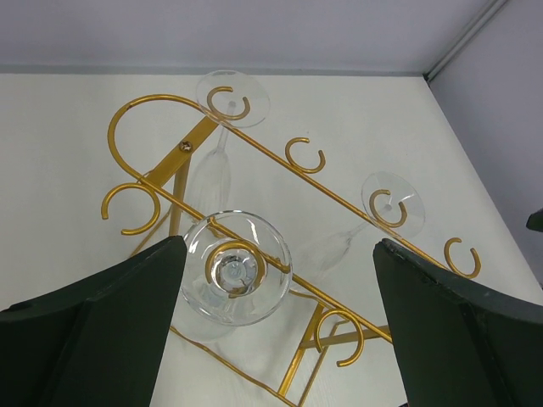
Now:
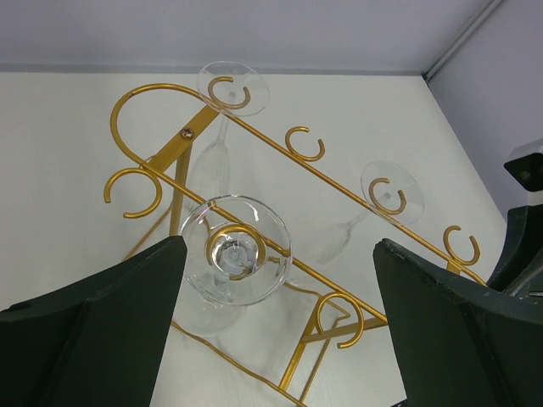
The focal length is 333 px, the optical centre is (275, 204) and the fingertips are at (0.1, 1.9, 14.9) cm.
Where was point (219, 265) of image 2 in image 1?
[218, 283]
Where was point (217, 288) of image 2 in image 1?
[216, 309]
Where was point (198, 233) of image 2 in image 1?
[197, 249]
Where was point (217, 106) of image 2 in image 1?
[216, 117]
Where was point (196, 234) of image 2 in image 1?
[195, 250]
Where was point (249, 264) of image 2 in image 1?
[248, 282]
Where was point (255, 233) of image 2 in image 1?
[255, 249]
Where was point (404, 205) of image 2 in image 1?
[405, 217]
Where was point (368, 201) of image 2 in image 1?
[369, 213]
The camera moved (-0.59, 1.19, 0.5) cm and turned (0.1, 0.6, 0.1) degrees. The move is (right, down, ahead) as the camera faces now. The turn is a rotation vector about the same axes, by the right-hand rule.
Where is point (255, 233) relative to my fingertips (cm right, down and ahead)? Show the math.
Match in image 1: (255, 249)
Lens distortion: small
With the camera's turn undone = (255, 249) rotated by (-0.1, -0.6, -0.1) degrees = (252, 250)
Shift in y = 250 - 233 = 17 px
Pixels from centre = 250 - 204 = 46 px
Depth = (focal length × move down - pixels from centre × move ahead) / shift = (333 × 1.19 - 46 × 0.5) / 17 = (396.27 - 23) / 17 = 373.27 / 17 = 22.0 cm
Right of the camera = (x - centre x) × depth / focal length = (255 - 275) × 22.0 / 333 = -1.3 cm
Down from the camera = (y - centre y) × depth / focal length = (233 - 204) × 22.0 / 333 = 1.9 cm
Offset = (right, down, depth) - fingertips = (-1.3, 1.9, 22.0) - (0.1, 1.9, 14.9) = (-1.4, 0.0, 7.1) cm
Would closing now pinch that exact spot? no
